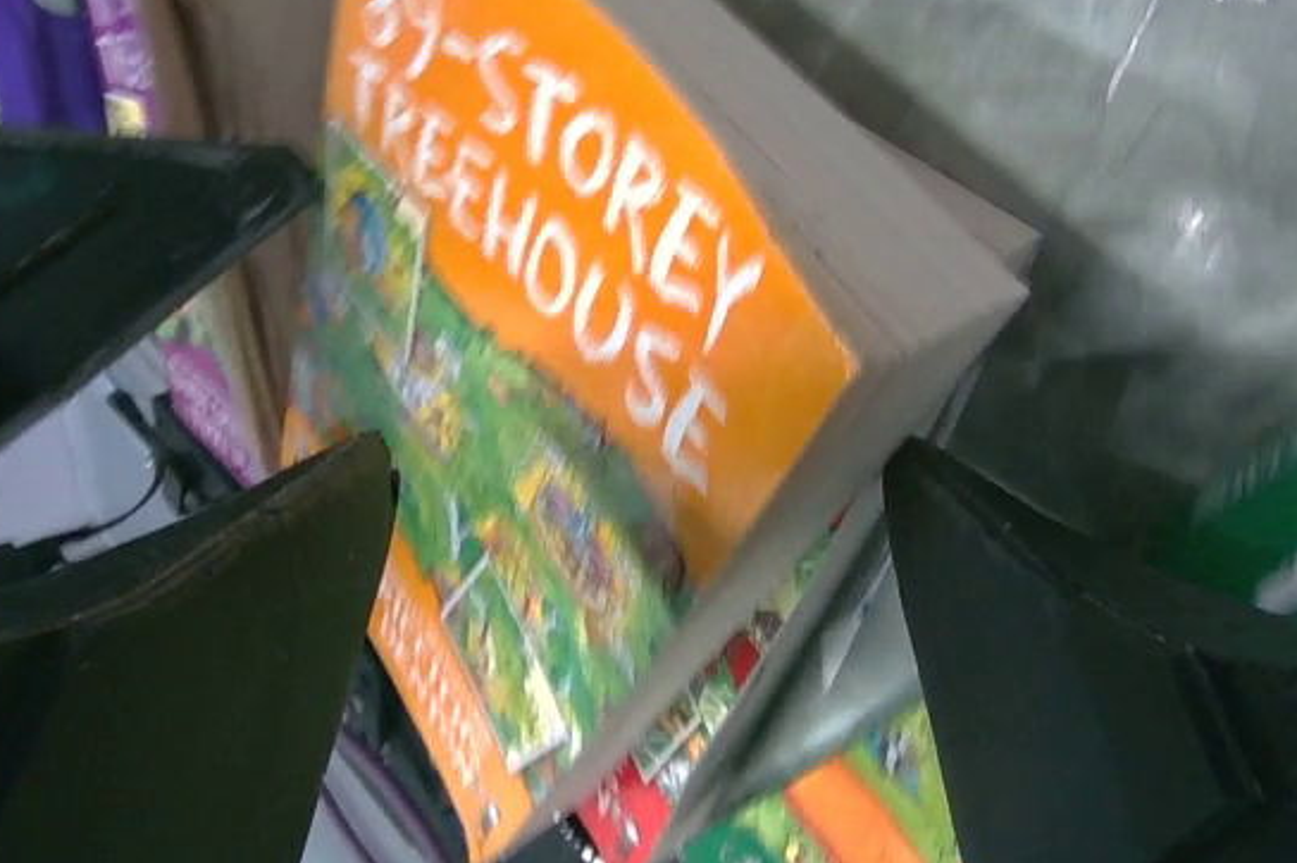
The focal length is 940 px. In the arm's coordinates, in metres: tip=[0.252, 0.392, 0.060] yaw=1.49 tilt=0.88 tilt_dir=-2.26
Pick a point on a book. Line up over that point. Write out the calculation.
Book: at (637, 301)
Spot straight below the gripper: (636, 442)
Gap right in the image ≈ 0.008 m
Gap up in the image ≈ 0.029 m
Image right, in the arm's axes = (cos(yaw), sin(yaw)) = (cos(1.49), sin(1.49)) = (0.081, 0.997)
Image up, in the arm's axes = (-sin(yaw), cos(yaw)) = (-0.997, 0.081)
Move = gap right * image right + gap up * image up = 0.008 * (0.081, 0.997) + 0.029 * (-0.997, 0.081) = (-0.028, 0.010) m
New position = tip + move = (0.252, 0.392) + (-0.028, 0.010) = (0.224, 0.402) m
Length of the move = sqrt((-0.028)^2 + 0.010^2) = 0.030 m
Lined up already (within 0.02 m)? 0.030 >= 0.02, so no
